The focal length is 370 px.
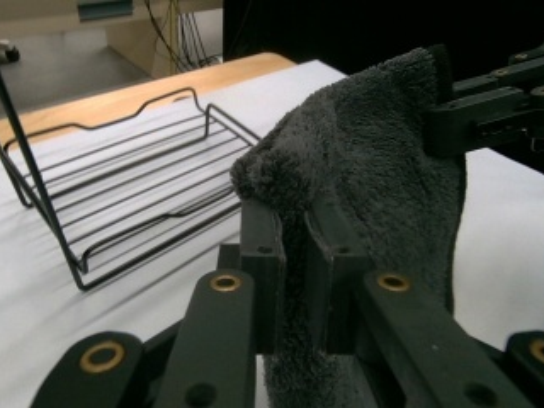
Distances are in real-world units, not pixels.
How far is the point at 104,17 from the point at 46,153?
1.235 metres

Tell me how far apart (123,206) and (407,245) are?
248mm

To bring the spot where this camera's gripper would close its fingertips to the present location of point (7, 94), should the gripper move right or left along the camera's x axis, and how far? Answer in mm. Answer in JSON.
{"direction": "left", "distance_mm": 122}

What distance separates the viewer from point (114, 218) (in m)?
0.309

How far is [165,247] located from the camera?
0.296 m

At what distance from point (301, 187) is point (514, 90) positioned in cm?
12.2

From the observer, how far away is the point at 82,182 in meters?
0.332

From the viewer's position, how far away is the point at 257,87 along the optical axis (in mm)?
536

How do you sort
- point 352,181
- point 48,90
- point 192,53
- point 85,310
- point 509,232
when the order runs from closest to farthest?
point 352,181, point 85,310, point 509,232, point 48,90, point 192,53

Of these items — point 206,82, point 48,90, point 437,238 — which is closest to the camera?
point 437,238

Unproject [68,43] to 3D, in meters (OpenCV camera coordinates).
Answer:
(-1.087, -0.860, 1.887)

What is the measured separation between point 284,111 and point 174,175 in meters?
0.199

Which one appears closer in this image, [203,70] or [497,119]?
[497,119]

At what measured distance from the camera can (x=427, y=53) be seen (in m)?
0.167

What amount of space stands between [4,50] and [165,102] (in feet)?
5.333

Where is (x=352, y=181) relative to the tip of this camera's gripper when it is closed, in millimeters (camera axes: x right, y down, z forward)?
(29, -16, 40)

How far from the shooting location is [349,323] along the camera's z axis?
74 mm

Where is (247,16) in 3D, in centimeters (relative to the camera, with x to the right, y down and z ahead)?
(-10.7, -79.6, 154.8)

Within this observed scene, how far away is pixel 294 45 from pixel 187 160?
3.966 feet

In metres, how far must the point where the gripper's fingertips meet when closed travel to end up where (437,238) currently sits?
0.096

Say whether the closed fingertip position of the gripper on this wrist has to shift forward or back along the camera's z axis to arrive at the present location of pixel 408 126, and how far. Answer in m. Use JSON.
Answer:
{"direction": "forward", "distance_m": 0.058}

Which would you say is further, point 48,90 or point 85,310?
point 48,90

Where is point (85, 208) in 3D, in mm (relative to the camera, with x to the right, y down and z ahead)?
(-163, 4, 312)

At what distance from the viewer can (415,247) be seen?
0.548 ft

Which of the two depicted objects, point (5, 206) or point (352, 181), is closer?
point (352, 181)

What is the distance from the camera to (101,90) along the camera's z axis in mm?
1599

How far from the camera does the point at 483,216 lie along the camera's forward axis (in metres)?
0.395
